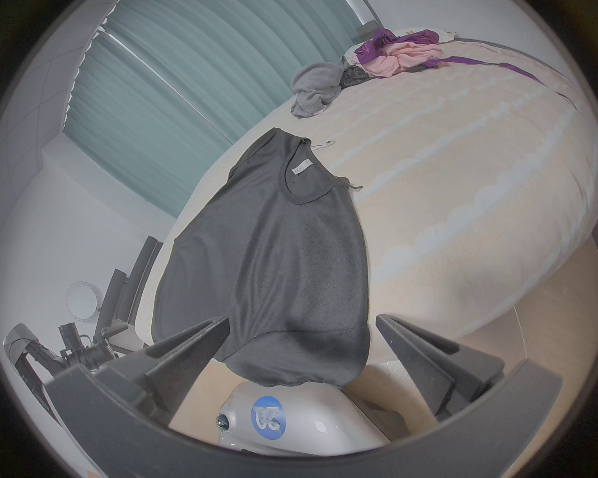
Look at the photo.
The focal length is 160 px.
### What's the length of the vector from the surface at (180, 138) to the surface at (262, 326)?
2.122 m

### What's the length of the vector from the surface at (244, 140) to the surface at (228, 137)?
0.779 m

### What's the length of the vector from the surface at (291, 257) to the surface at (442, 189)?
0.145 m

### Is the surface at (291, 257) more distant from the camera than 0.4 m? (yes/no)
no

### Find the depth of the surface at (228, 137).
1.416 m

